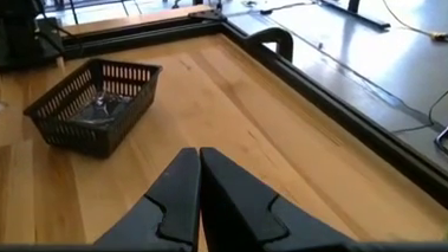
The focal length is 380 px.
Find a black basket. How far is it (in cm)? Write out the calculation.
Pixel: (127, 78)
Edges: (50, 145), (151, 66)
Apparent size = sqrt((151 - 50)^2 + (145 - 66)^2) = 128 px
Real size: about 16.7 cm
Depth = focal length * real size / apparent size = 380 * 16.7 / 128 = 49.6 cm
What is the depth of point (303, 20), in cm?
306.8
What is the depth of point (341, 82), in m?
2.20
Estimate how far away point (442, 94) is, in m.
2.02
